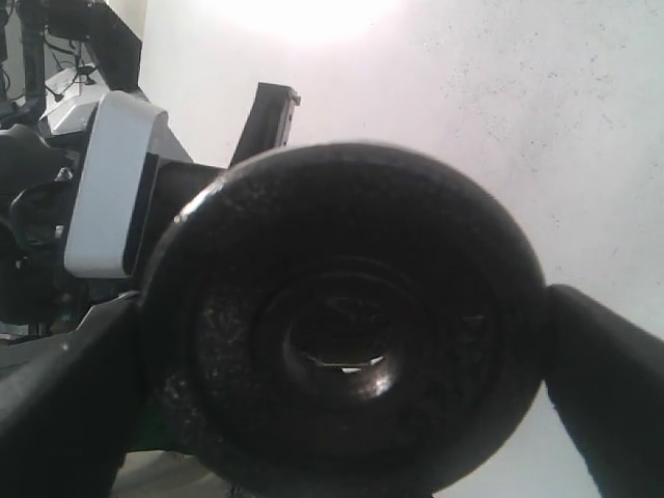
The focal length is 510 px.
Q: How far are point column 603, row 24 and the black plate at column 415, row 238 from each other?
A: Approx. 262 millimetres
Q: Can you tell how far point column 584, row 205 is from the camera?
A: Approx. 296 millimetres
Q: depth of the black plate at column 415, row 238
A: Approx. 98 millimetres
